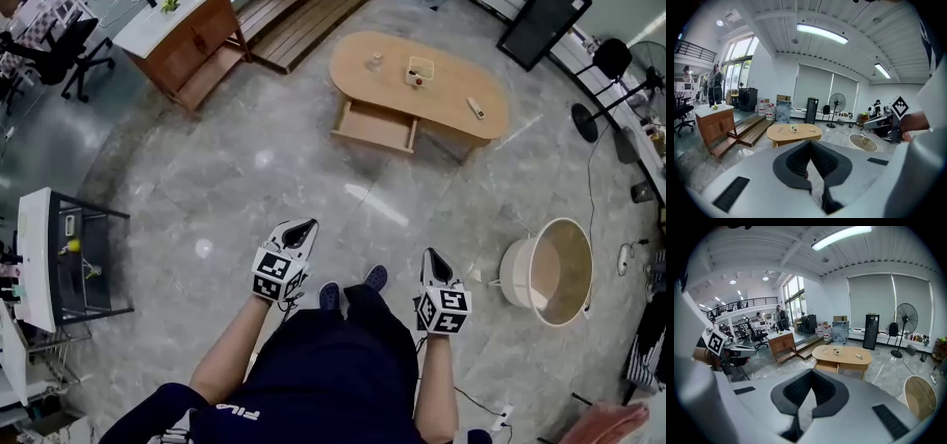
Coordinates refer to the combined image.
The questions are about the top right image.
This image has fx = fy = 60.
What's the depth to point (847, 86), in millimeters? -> It's roughly 3237 mm from the lens.
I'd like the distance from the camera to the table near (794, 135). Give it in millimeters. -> The table near (794, 135) sits about 982 mm away.
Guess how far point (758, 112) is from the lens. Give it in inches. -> Roughly 79.7 in.
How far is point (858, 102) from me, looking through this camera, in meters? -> It's about 3.316 m away.
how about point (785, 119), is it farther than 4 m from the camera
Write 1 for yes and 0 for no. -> 0
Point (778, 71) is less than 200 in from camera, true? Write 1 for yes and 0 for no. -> 1
